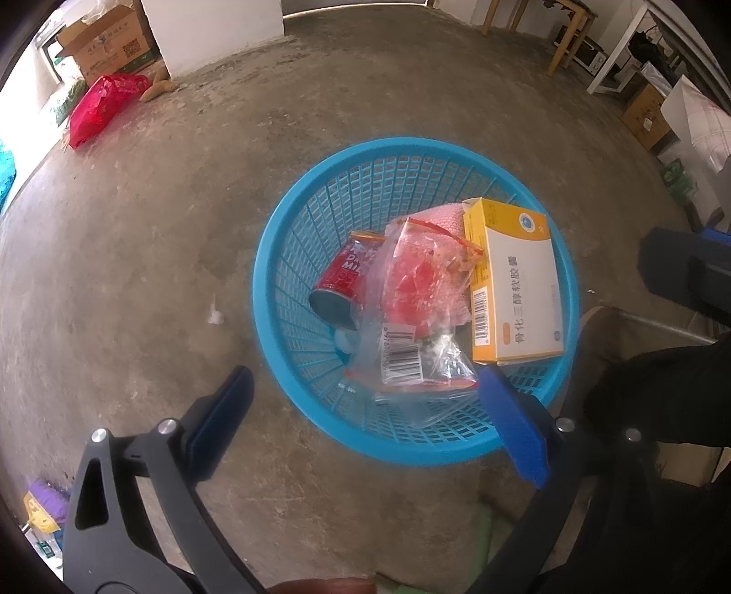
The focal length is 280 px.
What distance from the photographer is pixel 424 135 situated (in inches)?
20.20

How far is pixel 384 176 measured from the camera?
248mm

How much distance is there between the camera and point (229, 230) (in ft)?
1.38

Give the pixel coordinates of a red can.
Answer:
(343, 282)

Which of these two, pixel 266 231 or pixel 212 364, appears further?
pixel 212 364

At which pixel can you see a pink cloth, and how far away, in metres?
(446, 217), 0.223 metres

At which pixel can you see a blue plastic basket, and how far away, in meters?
[293,256], 0.223 meters

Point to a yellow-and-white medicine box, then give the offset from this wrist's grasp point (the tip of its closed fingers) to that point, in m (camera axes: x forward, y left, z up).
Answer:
(516,293), offset (0.045, -0.103, 0.033)

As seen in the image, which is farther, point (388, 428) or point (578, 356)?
point (578, 356)

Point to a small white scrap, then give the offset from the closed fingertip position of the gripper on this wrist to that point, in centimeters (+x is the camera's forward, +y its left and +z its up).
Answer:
(214,315), offset (25.1, 23.2, -0.2)

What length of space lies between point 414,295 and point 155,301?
0.43m

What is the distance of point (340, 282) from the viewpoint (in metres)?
0.25

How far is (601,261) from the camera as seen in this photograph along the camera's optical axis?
47.3cm

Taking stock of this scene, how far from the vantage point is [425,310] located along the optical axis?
0.20 meters

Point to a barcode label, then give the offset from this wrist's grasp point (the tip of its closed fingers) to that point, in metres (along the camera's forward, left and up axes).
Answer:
(402, 360), offset (0.055, -0.024, -0.012)

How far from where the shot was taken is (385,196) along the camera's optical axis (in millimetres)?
275

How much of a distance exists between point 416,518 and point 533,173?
711mm

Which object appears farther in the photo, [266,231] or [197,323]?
[197,323]

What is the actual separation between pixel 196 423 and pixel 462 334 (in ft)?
0.59

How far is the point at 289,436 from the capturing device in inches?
13.54

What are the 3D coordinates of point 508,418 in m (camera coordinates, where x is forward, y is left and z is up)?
(0.076, -0.045, -0.041)

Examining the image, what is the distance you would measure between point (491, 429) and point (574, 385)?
0.32m

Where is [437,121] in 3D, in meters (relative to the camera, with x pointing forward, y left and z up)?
(0.530, -0.155, 0.379)
